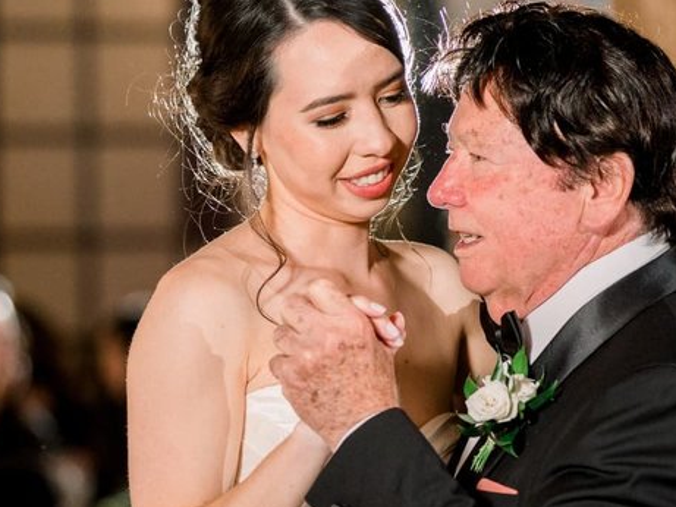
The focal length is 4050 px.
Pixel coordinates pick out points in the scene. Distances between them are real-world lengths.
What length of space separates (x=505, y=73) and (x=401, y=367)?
895 mm

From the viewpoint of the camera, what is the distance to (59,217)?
1751cm

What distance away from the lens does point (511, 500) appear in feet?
11.4

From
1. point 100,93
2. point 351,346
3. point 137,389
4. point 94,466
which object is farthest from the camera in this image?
point 100,93

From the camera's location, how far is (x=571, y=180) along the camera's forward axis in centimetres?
347

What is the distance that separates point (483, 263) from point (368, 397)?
232 mm

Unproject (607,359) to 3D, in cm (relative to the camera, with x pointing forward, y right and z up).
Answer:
(344, 23, -9)

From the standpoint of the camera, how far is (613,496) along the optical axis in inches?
129

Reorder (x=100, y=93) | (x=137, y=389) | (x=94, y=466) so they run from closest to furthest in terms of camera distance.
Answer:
(x=137, y=389), (x=94, y=466), (x=100, y=93)

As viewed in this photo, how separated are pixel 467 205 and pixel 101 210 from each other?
46.3 feet

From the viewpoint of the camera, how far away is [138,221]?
1771 centimetres

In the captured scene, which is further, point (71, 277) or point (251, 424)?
point (71, 277)

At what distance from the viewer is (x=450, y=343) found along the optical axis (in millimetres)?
4544

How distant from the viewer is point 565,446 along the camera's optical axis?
133 inches

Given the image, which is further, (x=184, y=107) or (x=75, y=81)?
(x=75, y=81)

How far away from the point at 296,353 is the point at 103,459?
9.67 m

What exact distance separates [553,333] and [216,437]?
54 cm

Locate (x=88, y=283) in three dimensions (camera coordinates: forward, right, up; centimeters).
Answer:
(1759, -108, -13)

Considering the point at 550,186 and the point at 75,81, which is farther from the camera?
the point at 75,81

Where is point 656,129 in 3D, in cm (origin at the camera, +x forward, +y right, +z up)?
(350, 27, 11)

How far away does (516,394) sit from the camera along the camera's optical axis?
349 cm

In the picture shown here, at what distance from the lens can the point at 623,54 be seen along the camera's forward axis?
3.48m

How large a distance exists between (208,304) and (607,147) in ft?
2.33
